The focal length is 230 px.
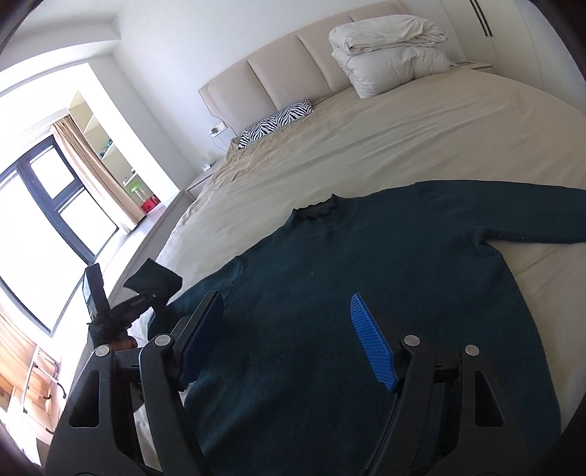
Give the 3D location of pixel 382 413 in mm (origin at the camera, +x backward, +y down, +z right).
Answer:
(-156, 174, 93)

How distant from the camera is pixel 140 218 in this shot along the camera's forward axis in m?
2.306

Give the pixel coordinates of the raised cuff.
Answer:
(153, 279)

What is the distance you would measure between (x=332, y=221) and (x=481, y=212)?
27.1 cm

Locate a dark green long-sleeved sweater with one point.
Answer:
(367, 293)

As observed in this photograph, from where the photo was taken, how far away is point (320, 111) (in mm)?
1323

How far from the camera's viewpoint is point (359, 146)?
0.616m

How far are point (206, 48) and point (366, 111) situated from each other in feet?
5.754

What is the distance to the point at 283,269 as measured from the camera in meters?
0.391

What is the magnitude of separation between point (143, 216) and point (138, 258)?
1132mm

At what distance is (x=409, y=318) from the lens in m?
0.215

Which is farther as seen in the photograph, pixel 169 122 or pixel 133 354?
pixel 169 122

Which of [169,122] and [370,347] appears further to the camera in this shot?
[169,122]

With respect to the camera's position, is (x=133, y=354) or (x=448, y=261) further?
(x=448, y=261)

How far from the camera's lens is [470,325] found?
0.170 meters

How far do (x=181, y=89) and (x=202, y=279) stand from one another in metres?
2.215

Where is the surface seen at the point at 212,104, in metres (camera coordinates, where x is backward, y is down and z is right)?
(-1.789, -1.230, -0.698)

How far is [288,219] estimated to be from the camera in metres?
0.494

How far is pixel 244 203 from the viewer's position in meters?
0.734
